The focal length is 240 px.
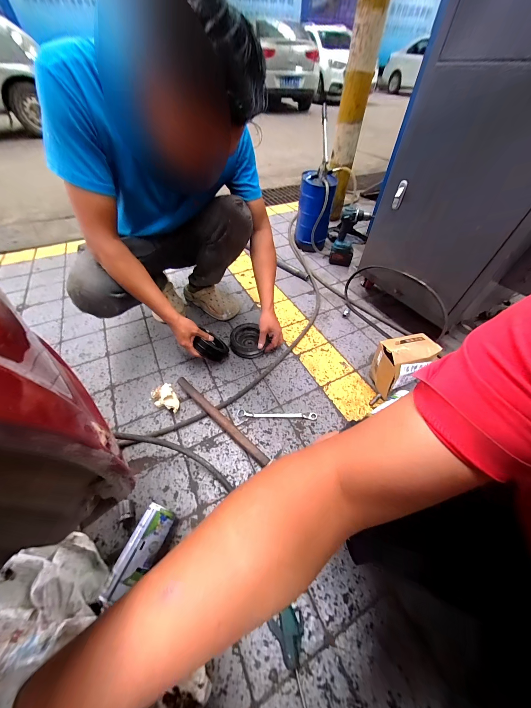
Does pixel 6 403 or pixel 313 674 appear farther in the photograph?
pixel 313 674

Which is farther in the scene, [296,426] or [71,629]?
[296,426]

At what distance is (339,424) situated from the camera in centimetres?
71.3

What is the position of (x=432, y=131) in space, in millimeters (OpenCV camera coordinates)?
(480, -640, 682)

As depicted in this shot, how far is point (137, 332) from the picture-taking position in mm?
960

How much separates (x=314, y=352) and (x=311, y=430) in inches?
12.12

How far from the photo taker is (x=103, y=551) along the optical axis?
0.508m

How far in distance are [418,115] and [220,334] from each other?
88.3cm

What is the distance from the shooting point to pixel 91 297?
605 mm

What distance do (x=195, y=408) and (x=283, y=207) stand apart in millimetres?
1835

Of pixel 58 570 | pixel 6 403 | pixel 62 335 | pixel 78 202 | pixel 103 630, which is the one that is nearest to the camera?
pixel 103 630

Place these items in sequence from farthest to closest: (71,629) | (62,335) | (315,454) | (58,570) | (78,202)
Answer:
(62,335)
(78,202)
(58,570)
(71,629)
(315,454)

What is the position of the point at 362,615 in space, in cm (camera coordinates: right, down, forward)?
(19.0, 51.2, 46.5)

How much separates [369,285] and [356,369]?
0.515 m

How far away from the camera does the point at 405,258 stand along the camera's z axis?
1.003 meters

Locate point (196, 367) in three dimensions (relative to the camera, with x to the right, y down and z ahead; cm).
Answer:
(-24.4, 4.7, 84.2)

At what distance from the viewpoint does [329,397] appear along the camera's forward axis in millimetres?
777

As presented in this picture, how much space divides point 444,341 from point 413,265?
0.348m

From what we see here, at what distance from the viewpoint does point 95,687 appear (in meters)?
0.124

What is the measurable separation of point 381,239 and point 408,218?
0.110m

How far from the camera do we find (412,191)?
2.606 feet

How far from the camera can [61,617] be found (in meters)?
0.424
